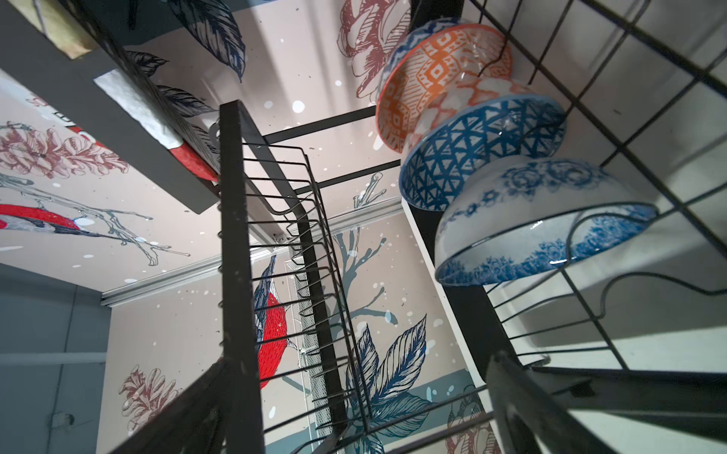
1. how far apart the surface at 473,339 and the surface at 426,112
Somewhere around 26.6 centimetres.
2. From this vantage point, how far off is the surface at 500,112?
20.3 centimetres, roughly.
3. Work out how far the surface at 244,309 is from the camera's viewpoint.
About 14.1 centimetres from the camera.
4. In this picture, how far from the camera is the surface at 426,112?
Depth: 17.1 centimetres.
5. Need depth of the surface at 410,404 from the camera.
About 62.3 centimetres from the camera.
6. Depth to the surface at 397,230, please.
The depth is 80.2 centimetres.
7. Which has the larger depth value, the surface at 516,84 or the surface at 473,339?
The surface at 473,339 is farther.
